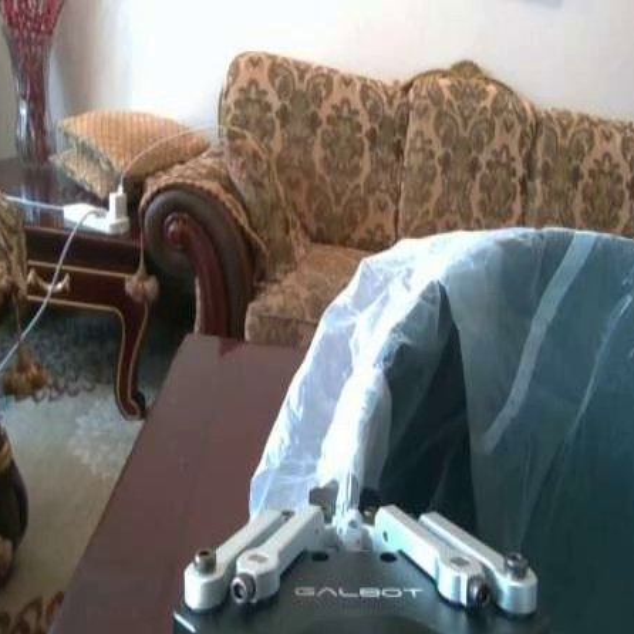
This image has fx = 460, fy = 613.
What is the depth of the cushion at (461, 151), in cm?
193.3
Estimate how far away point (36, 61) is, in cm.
188.6
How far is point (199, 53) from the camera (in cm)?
205.8
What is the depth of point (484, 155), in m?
1.895
